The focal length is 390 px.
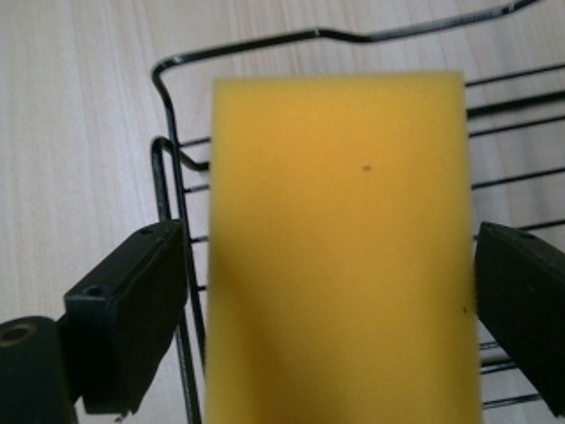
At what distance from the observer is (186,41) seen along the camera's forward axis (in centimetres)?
18.5

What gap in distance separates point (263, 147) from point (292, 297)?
3.3 centimetres

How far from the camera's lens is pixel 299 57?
178 millimetres

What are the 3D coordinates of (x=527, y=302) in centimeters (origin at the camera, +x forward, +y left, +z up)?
(7.3, -4.7, -1.8)

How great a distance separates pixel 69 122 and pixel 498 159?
0.199m

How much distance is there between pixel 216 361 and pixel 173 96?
138 mm

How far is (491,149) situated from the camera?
165mm

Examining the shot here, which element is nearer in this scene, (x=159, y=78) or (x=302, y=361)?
(x=302, y=361)

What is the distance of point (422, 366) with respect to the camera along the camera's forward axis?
7.8 cm

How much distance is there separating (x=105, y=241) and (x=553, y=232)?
0.197 metres

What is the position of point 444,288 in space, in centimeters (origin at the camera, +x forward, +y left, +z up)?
(7.9, -3.4, -1.6)

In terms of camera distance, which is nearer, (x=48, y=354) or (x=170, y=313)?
(x=48, y=354)

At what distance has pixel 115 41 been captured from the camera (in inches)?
7.43

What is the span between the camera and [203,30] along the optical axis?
185mm

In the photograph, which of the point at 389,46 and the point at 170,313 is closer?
the point at 170,313

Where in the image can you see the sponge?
(339, 246)

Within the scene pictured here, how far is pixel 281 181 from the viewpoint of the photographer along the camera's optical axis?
9.7cm

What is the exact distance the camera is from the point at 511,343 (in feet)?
0.253
